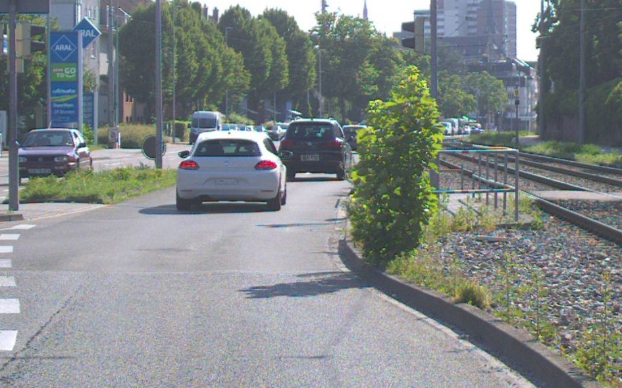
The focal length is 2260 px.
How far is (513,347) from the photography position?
1473 centimetres

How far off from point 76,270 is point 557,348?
33.0ft

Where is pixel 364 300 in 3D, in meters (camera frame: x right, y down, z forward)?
(0.46, 0.92, 19.44)

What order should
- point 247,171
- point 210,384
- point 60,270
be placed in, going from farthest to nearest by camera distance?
point 247,171, point 60,270, point 210,384

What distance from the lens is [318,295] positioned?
19805 mm

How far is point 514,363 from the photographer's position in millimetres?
14392

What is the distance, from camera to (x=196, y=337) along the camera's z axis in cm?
1616

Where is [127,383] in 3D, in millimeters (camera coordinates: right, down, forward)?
(-1076, 1103, 13276)

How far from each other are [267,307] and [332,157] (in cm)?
4080

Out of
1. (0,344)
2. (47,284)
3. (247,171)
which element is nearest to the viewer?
(0,344)

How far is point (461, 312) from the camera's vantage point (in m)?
17.1

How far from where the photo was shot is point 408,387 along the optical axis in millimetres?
13147

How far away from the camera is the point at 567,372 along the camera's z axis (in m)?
12.9

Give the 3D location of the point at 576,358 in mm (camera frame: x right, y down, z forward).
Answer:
(1651, 1013, 14014)

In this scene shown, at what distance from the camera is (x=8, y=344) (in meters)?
15.6

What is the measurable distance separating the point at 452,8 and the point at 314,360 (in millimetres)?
22602

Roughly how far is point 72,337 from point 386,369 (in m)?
2.86

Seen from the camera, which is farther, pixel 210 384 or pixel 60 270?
pixel 60 270

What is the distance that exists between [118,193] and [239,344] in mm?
26386

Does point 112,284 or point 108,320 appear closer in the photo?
point 108,320

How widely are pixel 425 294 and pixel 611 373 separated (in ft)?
21.7

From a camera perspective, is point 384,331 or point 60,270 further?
point 60,270

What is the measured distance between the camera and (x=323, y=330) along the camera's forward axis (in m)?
16.6
